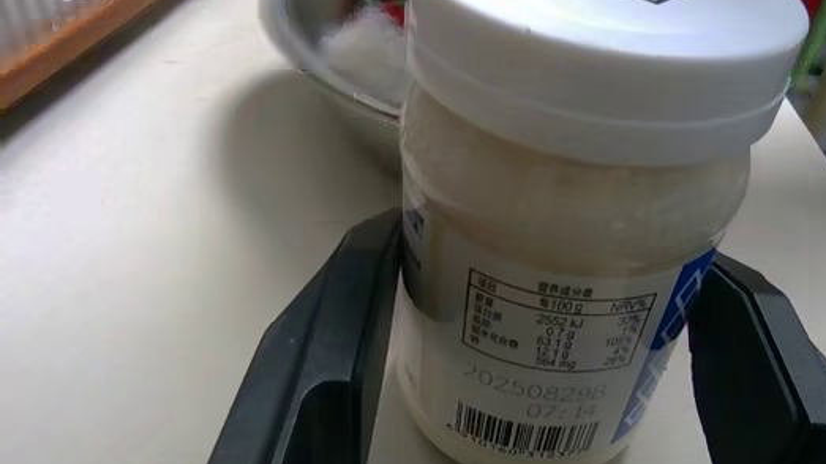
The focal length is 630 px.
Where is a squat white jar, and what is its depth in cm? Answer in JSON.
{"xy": [575, 212], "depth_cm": 7.5}
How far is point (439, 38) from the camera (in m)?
0.072
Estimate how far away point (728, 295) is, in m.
0.092
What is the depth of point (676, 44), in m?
0.066
